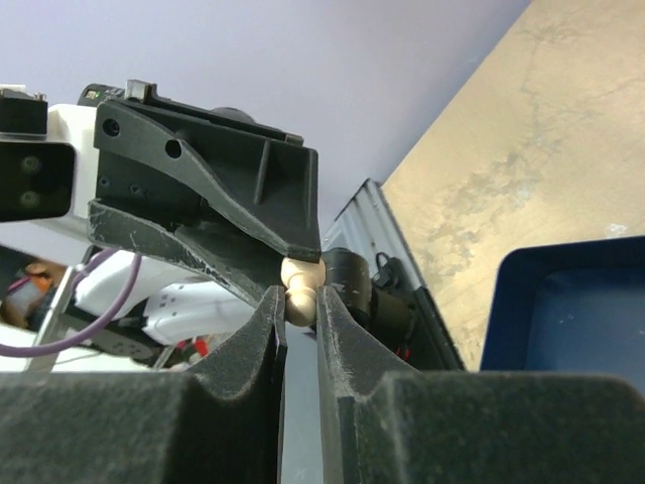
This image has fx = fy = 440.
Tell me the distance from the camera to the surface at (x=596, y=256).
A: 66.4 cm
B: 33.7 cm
B
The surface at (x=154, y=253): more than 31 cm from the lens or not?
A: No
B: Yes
A
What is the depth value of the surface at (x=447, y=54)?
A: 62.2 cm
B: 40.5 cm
A
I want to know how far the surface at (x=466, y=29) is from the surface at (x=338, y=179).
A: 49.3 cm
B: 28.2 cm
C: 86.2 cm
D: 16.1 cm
B
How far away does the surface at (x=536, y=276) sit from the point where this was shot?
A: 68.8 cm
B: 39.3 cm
B
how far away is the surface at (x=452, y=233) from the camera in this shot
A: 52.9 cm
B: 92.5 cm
A
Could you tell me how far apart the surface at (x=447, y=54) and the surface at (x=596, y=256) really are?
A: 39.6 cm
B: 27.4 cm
A
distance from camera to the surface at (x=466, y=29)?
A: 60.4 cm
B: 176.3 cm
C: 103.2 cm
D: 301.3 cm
A
